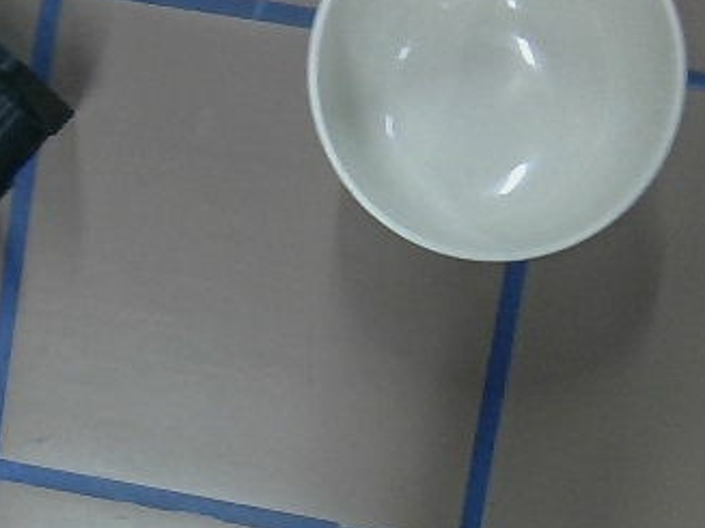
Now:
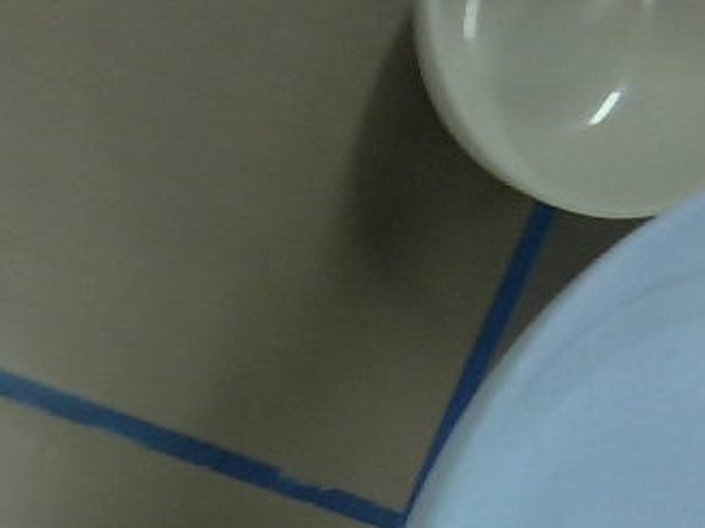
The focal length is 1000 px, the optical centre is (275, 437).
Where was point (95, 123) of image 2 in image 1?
[137, 279]
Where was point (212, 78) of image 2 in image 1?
[217, 224]
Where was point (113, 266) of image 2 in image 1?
[170, 382]
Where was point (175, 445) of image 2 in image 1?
[245, 513]
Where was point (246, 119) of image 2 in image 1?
[250, 248]
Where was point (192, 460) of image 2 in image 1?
[261, 523]
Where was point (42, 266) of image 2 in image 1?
[117, 393]
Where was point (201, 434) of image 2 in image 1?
[264, 501]
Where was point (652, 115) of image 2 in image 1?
[578, 163]
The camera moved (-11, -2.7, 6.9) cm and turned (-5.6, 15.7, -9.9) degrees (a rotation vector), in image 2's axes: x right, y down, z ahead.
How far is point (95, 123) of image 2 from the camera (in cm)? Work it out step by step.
Match in image 1: (137, 279)
Lens distortion: small
With the camera's turn undone = (137, 279) rotated by (5.6, -15.7, 9.9) degrees = (-124, 111)
Disparity in x = -124 - 95 = -219 px
Pixels from centre = -124 - 275 = -399 px
Depth = (focal length * move right - pixels from centre * move ahead) / disparity = (1000 * (-11) - (-399) * 6.9) / (-219) = (-11000 - (-2753.1)) / (-219) = -8246.9 / (-219) = 37.7 cm
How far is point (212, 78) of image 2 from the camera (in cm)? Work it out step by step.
Match in image 1: (217, 224)
Lens distortion: small
With the camera's turn undone = (217, 224) rotated by (5.6, -15.7, 9.9) degrees = (-23, 73)
Disparity in x = -23 - 212 = -235 px
Pixels from centre = -23 - 275 = -298 px
Depth = (focal length * move right - pixels from centre * move ahead) / disparity = (1000 * (-11) - (-298) * 6.9) / (-235) = (-11000 - (-2056.2)) / (-235) = -8943.8 / (-235) = 38.1 cm
